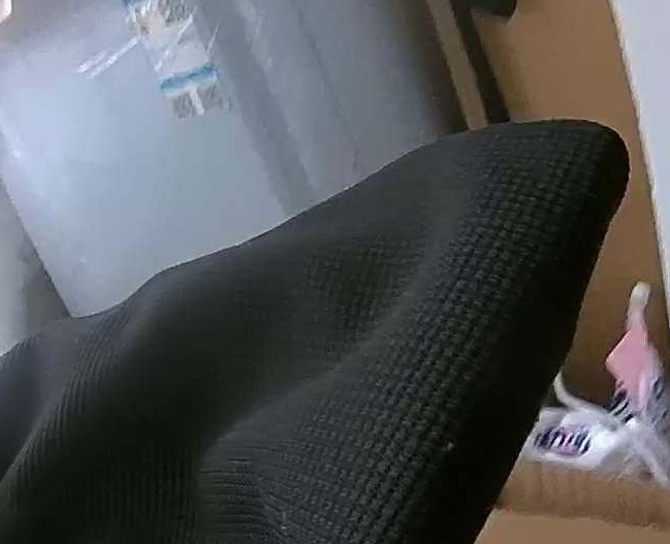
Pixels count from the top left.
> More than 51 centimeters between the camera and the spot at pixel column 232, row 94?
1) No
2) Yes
2) Yes
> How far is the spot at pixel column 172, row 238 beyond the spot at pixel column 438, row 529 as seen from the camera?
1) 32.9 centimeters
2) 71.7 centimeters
2) 71.7 centimeters
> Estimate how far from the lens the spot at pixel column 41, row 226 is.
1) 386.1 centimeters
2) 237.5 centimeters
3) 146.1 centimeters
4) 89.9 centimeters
4) 89.9 centimeters
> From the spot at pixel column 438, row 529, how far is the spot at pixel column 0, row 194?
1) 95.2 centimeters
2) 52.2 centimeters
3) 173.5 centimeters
1) 95.2 centimeters
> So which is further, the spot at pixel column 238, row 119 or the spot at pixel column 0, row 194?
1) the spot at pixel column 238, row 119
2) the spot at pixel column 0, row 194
2) the spot at pixel column 0, row 194
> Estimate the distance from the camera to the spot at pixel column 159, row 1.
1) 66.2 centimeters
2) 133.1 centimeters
1) 66.2 centimeters
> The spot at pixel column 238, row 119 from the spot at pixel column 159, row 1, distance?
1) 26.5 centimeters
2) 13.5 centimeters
2) 13.5 centimeters
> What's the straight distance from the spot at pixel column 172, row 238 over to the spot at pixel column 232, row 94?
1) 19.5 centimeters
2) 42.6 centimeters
1) 19.5 centimeters
